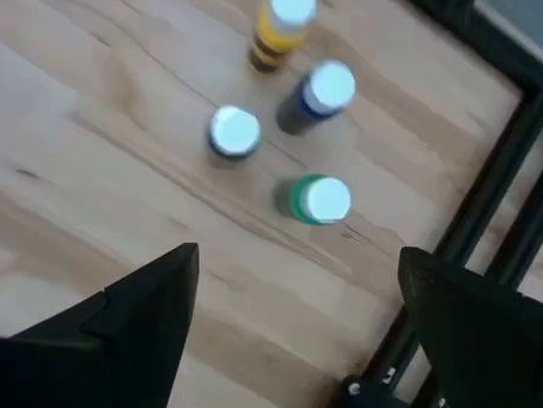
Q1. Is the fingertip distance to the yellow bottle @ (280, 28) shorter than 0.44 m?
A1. Yes.

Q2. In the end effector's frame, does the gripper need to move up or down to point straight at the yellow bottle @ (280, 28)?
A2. Up.

